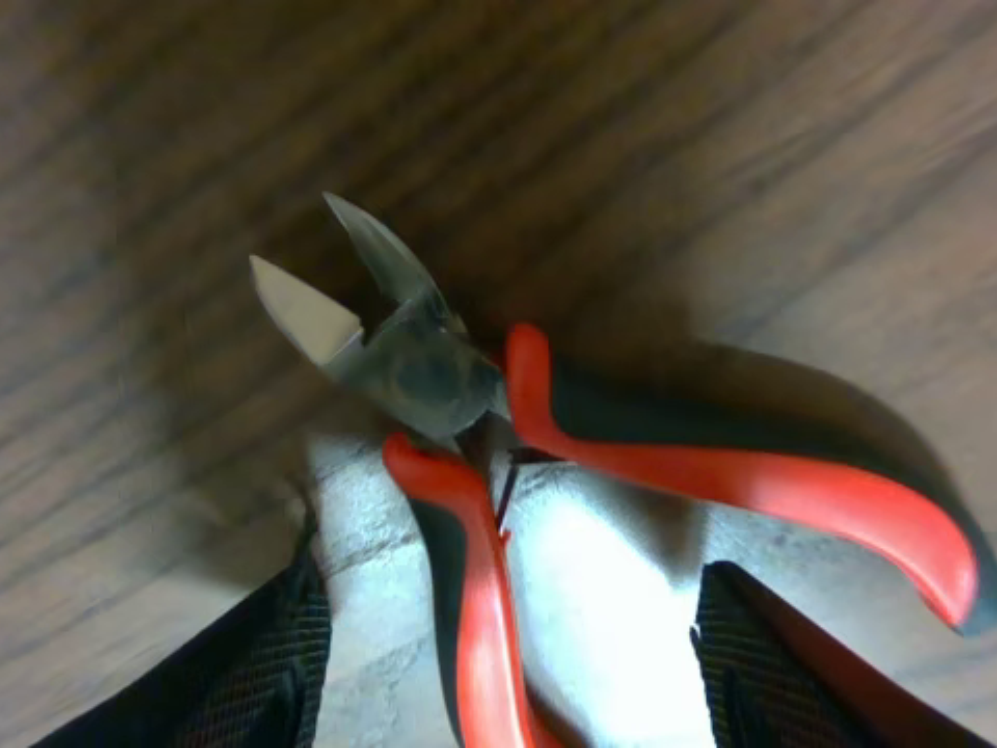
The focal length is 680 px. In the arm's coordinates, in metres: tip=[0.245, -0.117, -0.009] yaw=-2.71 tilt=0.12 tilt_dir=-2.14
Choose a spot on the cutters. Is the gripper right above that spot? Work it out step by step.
Cutters: at (410, 364)
Spot straight below the gripper: (507, 618)
Error right in the image ≈ -0.012 m
Error up in the image ≈ 0.039 m
Image right, in the arm's axes = (cos(yaw), sin(yaw)) = (cos(-2.71), sin(-2.71)) = (-0.908, -0.418)
Image up, in the arm's axes = (-sin(yaw), cos(yaw)) = (0.418, -0.908)
Move = error right * image right + error up * image up = -0.012 * (-0.908, -0.418) + 0.039 * (0.418, -0.908) = (0.027, -0.030) m
Target = tip + move = (0.245, -0.117) + (0.027, -0.030) = (0.272, -0.147) m
Distance to move = sqrt(0.027^2 + (-0.030)^2) = 0.040 m
Lined up (within 0.02 m)? 0.040 >= 0.02, so no
